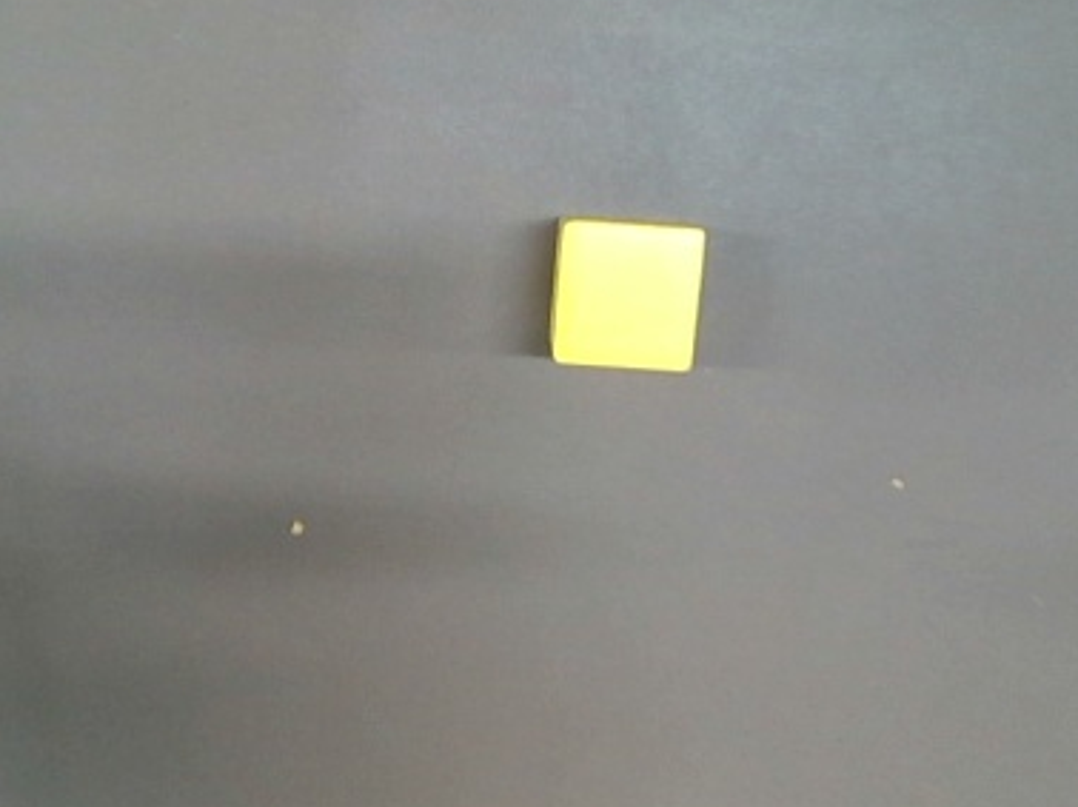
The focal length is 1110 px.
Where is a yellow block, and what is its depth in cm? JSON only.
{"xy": [628, 275], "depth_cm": 37.4}
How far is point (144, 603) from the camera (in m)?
0.458
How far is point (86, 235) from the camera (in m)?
0.416
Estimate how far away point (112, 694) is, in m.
0.470
